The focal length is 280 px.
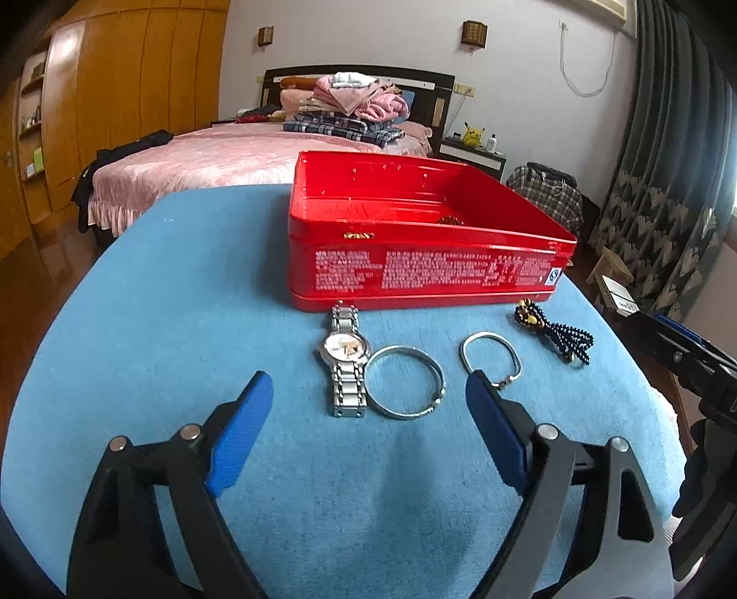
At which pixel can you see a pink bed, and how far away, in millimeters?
(207,156), 737 millimeters

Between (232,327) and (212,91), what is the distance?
381.9 cm

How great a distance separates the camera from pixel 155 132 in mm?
1149

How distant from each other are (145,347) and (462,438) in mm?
203

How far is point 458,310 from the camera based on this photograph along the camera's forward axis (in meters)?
0.211

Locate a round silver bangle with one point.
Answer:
(405, 383)

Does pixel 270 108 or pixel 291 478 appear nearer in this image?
pixel 291 478

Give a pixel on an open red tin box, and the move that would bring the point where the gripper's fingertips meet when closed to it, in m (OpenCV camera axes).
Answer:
[428, 265], offset (0.038, -0.059, 0.052)

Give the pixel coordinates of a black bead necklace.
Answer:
(557,336)

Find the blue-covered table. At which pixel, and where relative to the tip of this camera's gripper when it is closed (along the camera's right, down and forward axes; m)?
(184, 299), offset (-0.141, -0.037, 0.051)

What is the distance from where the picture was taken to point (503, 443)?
72 millimetres

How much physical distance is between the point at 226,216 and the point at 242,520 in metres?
0.308

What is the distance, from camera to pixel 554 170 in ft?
5.382

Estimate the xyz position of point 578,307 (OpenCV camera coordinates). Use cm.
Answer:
(22.0, 0.5, 24.2)

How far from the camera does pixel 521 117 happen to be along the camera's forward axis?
5.422ft

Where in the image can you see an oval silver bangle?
(490, 357)

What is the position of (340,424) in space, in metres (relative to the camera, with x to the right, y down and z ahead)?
(-0.015, 0.061, 0.131)

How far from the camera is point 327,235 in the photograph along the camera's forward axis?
0.507ft

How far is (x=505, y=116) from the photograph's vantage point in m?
1.704

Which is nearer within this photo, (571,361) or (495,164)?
(571,361)

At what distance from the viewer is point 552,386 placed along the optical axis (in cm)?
16.1

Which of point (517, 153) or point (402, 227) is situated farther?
point (517, 153)

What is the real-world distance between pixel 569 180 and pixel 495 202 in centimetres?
201.2
